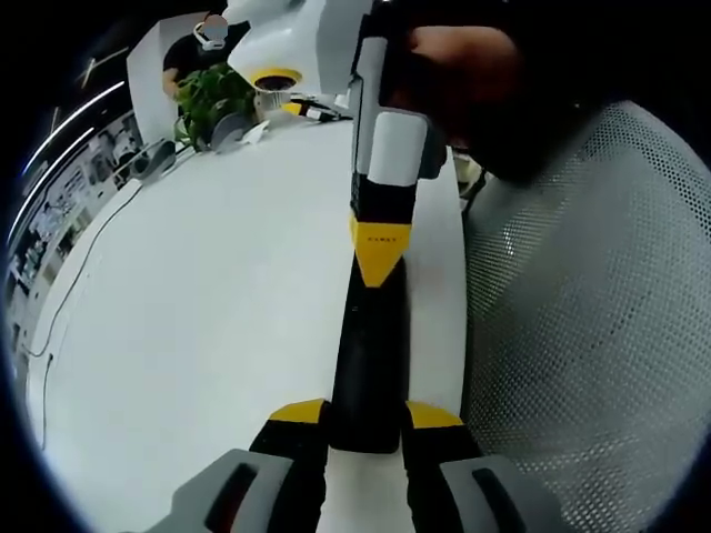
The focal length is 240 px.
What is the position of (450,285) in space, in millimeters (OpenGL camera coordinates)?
(63, -1, -170)

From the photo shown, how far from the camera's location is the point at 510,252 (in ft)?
0.462

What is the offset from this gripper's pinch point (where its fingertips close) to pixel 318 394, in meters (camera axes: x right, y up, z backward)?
(-0.026, -0.014, -0.001)

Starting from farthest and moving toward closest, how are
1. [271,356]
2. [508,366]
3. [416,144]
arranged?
[271,356], [508,366], [416,144]

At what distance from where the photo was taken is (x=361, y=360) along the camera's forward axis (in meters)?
0.127

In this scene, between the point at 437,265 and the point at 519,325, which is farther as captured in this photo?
the point at 437,265

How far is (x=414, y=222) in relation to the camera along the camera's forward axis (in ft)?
0.705

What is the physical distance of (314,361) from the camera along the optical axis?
138 mm

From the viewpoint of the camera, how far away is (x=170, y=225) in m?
0.238

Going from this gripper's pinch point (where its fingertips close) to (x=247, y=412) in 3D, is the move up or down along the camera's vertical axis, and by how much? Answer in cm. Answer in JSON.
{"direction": "down", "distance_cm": 2.9}

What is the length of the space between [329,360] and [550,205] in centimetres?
17.3

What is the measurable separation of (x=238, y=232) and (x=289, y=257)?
0.260 ft

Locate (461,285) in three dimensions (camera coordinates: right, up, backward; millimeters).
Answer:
(72, -1, -170)

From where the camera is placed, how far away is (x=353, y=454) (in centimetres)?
10.4

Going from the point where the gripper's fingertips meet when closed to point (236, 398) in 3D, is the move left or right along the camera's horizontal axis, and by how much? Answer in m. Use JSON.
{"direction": "left", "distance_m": 0.082}

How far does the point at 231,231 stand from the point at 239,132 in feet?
1.227

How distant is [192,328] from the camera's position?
0.149 metres

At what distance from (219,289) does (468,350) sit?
20.2 cm

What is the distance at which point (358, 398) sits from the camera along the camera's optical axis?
113mm

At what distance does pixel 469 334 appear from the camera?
153mm

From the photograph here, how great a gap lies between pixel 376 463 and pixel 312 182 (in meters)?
0.289

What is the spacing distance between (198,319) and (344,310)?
124 millimetres

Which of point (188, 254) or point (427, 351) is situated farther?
point (188, 254)

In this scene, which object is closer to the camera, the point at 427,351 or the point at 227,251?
the point at 427,351

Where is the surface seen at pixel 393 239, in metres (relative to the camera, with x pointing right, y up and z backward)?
(0.013, 0.022, -0.112)

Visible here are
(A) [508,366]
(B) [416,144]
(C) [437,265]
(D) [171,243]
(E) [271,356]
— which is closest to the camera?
(B) [416,144]

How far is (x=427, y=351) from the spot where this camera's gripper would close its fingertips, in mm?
44
